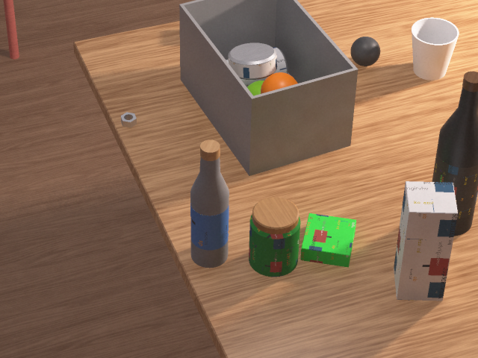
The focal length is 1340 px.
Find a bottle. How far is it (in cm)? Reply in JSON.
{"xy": [209, 209], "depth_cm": 206.2}
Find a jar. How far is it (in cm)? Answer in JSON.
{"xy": [274, 237], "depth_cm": 207.0}
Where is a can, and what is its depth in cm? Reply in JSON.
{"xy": [253, 60], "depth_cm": 230.3}
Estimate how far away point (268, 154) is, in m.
2.302
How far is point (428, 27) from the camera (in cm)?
253.0
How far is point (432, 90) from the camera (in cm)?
250.5
